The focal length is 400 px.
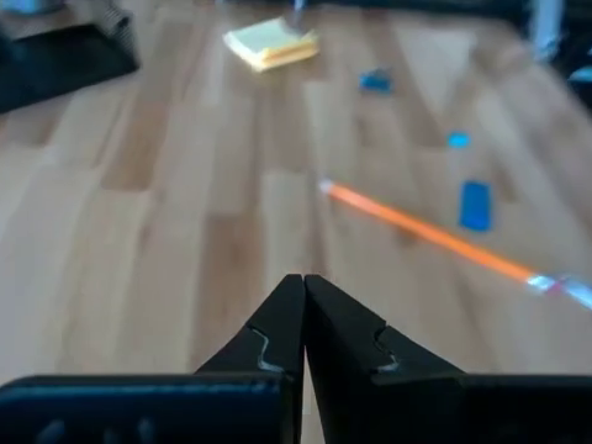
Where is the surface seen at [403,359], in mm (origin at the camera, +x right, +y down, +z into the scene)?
(17, 21, 63)

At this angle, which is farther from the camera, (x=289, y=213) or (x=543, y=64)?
(x=543, y=64)

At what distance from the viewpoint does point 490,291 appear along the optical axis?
0.292m

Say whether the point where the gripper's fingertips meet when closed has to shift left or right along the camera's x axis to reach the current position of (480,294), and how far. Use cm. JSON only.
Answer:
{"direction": "right", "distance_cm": 12.6}

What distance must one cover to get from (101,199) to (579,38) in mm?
724

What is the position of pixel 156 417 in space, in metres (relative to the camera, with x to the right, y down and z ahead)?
(-0.012, 0.017, 0.034)

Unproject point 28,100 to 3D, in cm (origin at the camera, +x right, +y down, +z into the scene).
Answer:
(-24.2, -11.0, 34.7)

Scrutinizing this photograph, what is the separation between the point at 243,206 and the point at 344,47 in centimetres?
29.3

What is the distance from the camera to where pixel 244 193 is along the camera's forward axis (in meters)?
0.319

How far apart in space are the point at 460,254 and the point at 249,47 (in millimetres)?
314

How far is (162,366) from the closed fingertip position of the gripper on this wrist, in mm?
152

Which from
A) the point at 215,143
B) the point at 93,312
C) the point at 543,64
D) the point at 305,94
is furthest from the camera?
the point at 543,64

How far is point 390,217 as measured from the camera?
319 millimetres

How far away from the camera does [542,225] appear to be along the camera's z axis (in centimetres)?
34.3

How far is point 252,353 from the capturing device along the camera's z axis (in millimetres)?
62

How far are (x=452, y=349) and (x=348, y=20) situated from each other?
459 millimetres

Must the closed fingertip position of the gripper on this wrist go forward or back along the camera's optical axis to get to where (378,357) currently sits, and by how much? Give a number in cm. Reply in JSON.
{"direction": "back", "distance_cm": 4.7}

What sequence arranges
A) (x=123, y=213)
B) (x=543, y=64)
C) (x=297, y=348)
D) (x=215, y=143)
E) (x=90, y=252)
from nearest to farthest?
(x=297, y=348)
(x=90, y=252)
(x=123, y=213)
(x=215, y=143)
(x=543, y=64)

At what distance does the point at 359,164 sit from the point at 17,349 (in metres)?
0.286

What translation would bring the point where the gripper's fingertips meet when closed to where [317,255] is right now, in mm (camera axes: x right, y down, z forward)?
(11, 4, 180)

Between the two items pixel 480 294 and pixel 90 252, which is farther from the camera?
pixel 480 294

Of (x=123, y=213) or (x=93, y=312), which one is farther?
(x=123, y=213)

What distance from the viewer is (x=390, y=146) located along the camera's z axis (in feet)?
1.253

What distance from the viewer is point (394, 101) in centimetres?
43.1

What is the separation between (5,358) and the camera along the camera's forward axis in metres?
0.212

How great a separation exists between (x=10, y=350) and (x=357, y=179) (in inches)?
10.76

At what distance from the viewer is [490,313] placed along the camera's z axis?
280 mm
